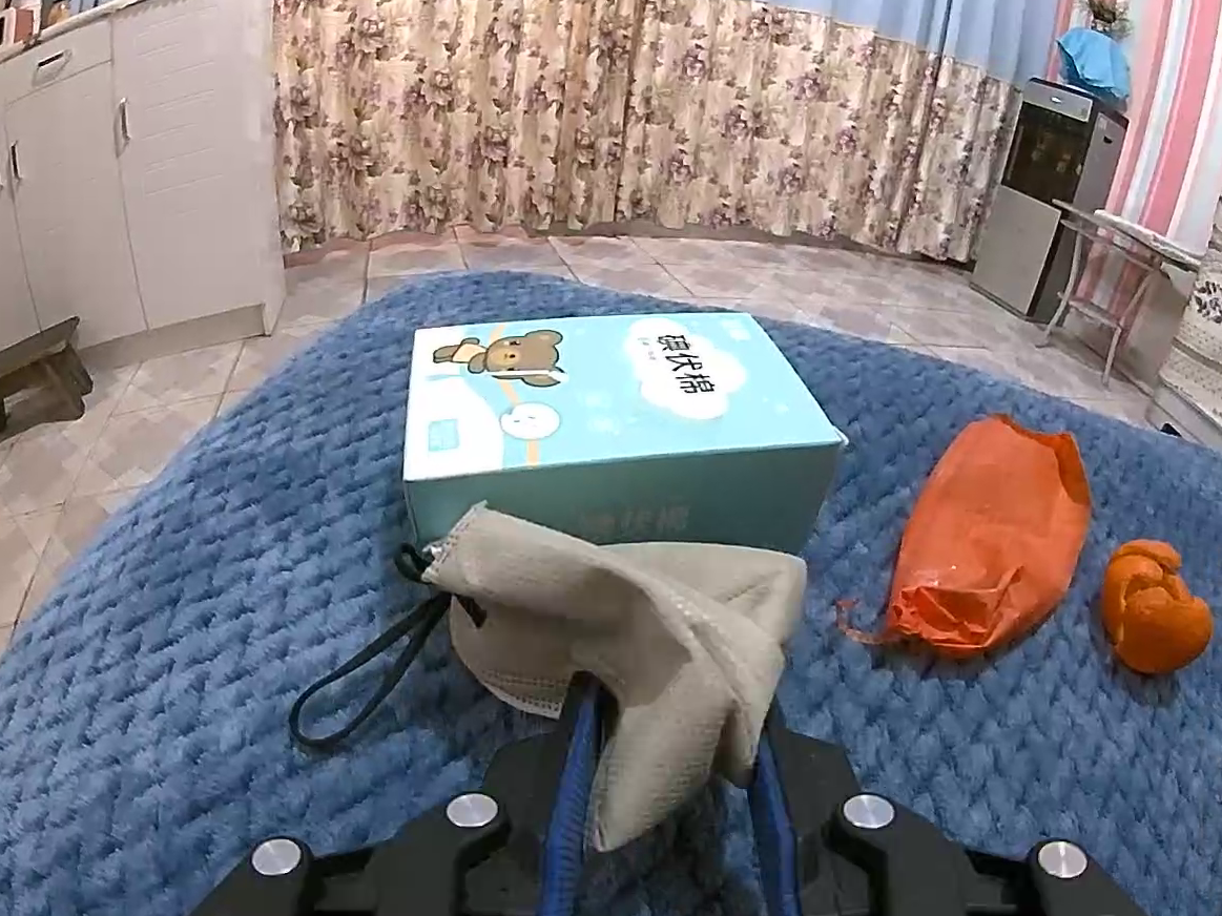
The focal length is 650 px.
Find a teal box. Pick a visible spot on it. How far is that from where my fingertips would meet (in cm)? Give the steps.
Where the fingertips would meet: pixel (666, 699), depth ≈ 13.1 cm
Teal box: pixel (646, 423), depth ≈ 15.4 cm
Ahead = object depth - fingertip depth = 15.4 - 13.1 = 2.3 cm
Right of the fingertips ≈ -0.5 cm
Down from the fingertips ≈ -6.0 cm
Straight-line distance = √(ahead² + right² + down²) = √(2.3² + (-0.5)² + (-6.0)²) = 6.4 cm
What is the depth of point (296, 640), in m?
0.141
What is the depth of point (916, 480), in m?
0.224
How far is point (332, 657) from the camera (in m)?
0.140
